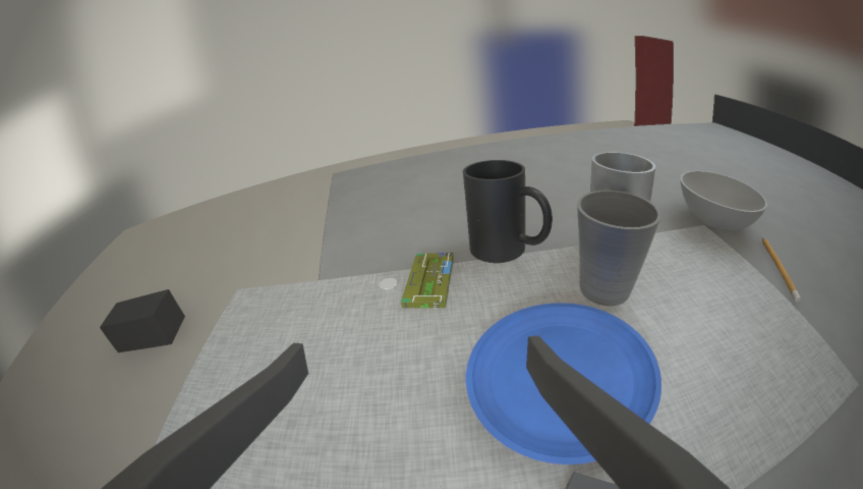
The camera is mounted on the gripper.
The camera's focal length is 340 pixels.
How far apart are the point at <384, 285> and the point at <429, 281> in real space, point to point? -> Approx. 2in
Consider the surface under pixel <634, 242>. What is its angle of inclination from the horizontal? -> Approx. 82 degrees
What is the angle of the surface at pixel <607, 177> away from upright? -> Approx. 0 degrees
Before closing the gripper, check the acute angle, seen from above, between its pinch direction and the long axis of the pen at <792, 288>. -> Approx. 63 degrees
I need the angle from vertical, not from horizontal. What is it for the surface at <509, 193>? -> Approx. 0 degrees
